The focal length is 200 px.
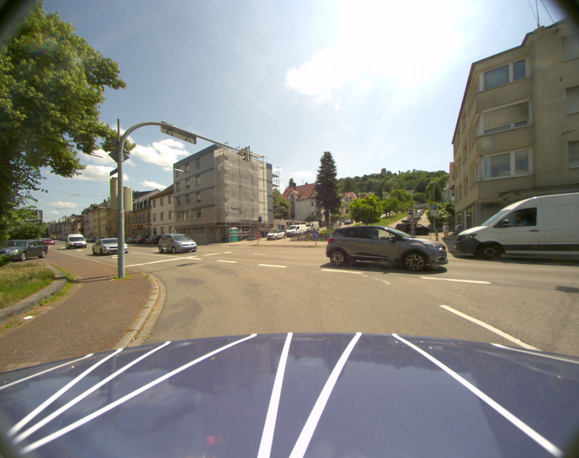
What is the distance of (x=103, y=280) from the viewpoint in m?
7.20

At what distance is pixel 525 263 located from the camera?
778 centimetres

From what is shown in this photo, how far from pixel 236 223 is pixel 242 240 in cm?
328

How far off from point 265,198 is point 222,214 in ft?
26.8

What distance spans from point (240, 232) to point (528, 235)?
28.2 meters

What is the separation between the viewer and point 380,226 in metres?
40.4

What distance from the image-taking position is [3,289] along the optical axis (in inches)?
206

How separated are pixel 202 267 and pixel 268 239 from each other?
21825 millimetres

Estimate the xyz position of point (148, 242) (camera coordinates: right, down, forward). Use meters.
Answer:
(-24.54, 1.84, 35.02)

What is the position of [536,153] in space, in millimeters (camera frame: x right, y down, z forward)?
(14474, -4531, 11961)

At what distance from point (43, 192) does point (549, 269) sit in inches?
787

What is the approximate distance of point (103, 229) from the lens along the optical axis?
74.0 m

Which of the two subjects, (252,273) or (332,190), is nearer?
(252,273)

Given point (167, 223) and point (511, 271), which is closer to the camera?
point (511, 271)

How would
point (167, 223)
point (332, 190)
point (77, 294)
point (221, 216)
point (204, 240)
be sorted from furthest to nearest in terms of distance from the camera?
point (332, 190)
point (167, 223)
point (204, 240)
point (221, 216)
point (77, 294)

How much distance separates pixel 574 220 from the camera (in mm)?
7173

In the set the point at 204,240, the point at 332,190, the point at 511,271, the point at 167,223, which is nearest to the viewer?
the point at 511,271

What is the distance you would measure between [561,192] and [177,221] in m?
44.2

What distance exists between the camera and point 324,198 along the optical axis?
58341mm

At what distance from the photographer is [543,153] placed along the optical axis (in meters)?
11.6

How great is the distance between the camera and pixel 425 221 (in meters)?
47.7

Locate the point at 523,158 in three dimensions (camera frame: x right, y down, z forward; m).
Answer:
(15.98, -4.99, 13.98)

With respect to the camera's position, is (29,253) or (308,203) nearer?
(29,253)
